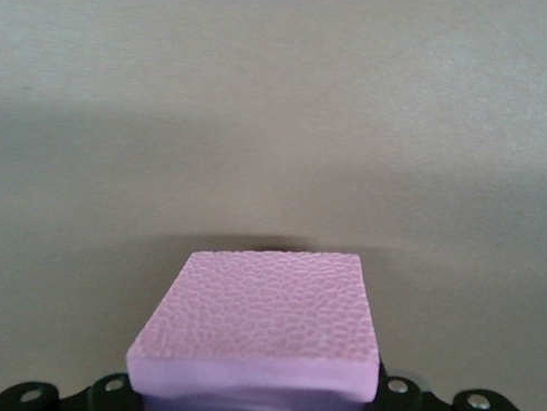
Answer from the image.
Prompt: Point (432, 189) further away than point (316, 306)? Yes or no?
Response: Yes

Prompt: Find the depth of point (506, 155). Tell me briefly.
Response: It's roughly 17.7 centimetres from the lens.

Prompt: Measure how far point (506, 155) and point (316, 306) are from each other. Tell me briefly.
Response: My estimate is 11.6 centimetres.

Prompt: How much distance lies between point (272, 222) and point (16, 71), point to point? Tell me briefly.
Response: approx 11.9 centimetres

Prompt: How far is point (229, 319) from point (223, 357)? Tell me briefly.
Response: Best guess: 1.5 centimetres.

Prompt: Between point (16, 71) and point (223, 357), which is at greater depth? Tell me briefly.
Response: My answer is point (16, 71).

